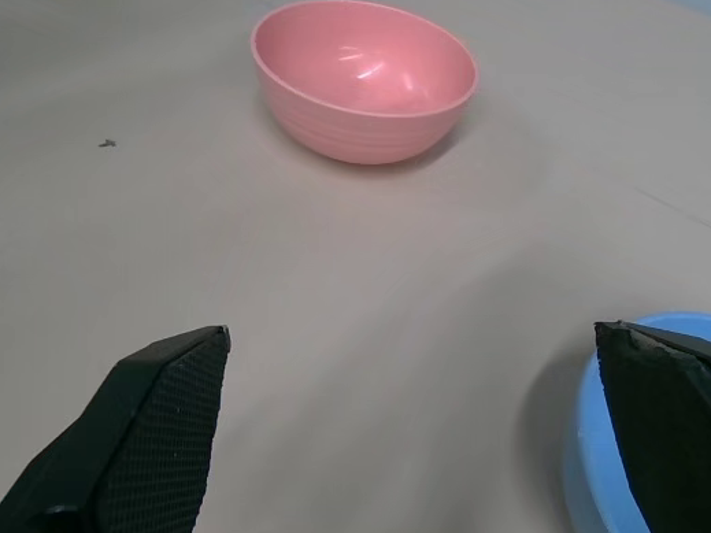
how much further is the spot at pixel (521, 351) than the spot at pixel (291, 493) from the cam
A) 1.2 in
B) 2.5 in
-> B
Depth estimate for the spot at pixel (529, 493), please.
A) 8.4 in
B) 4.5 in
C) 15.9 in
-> A
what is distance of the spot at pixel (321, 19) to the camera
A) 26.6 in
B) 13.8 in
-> B
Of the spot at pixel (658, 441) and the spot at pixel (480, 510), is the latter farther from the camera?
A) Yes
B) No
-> A
